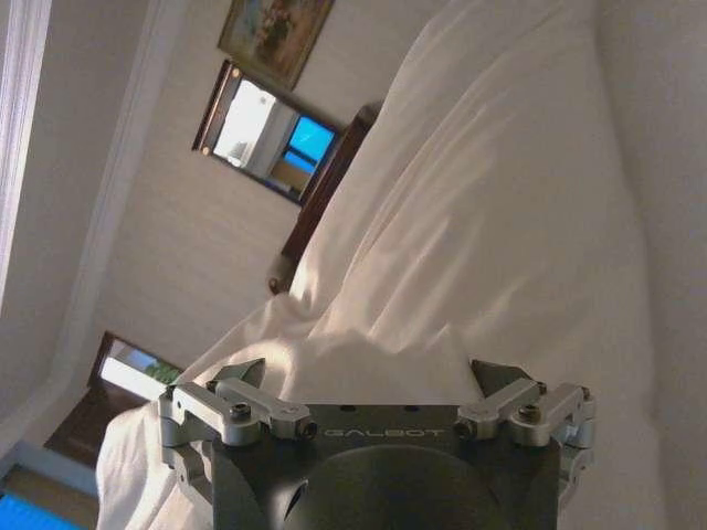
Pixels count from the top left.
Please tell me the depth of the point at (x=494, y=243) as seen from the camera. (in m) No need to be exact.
0.3
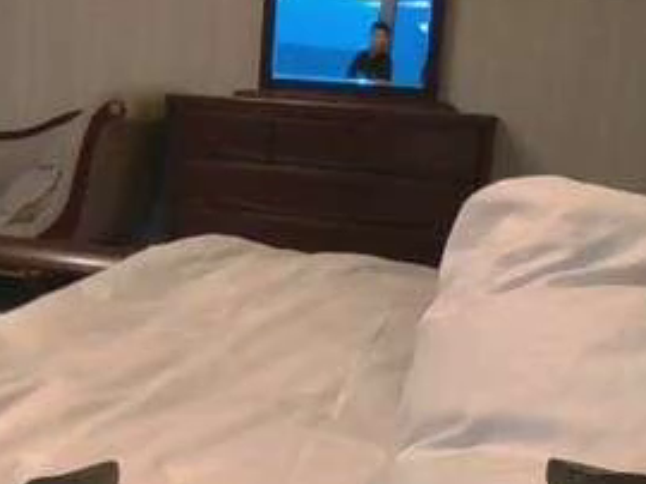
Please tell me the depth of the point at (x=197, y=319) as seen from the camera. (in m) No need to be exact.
1.3
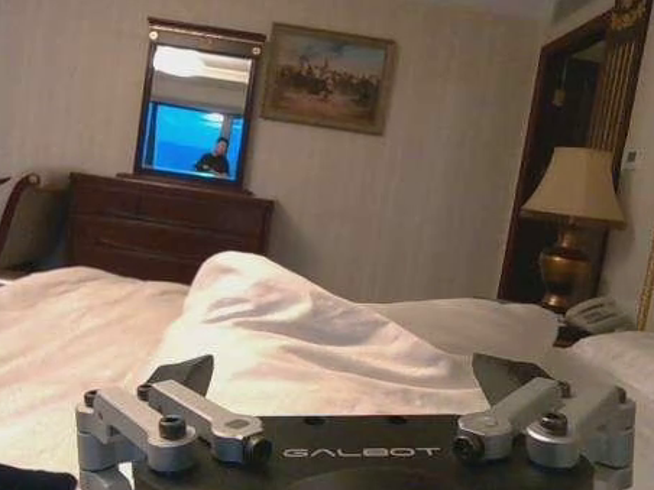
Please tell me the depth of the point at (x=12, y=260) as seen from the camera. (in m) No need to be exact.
3.1
